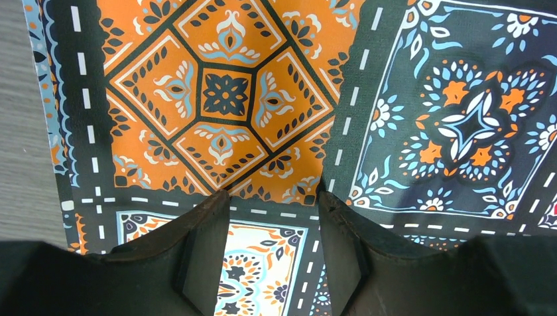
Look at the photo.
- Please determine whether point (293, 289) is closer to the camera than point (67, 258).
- No.
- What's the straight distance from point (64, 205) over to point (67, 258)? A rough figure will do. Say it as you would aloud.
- Thirteen centimetres.
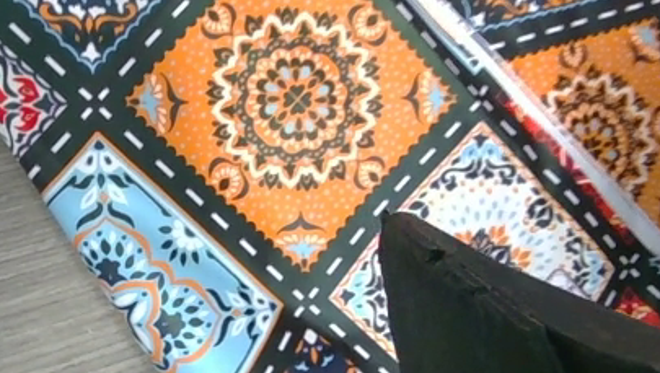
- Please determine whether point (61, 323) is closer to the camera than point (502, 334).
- No.
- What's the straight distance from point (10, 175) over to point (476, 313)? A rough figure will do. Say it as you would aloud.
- Twenty centimetres.
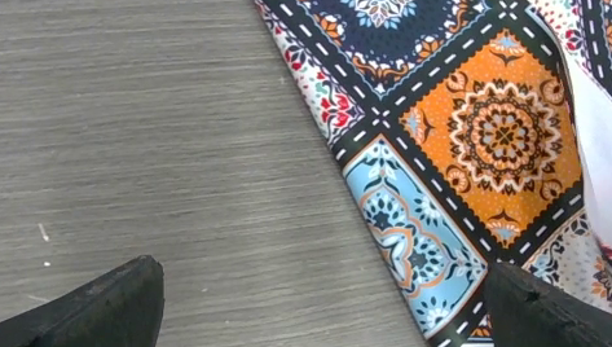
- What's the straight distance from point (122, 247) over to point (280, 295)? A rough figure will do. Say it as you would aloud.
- Nine centimetres.
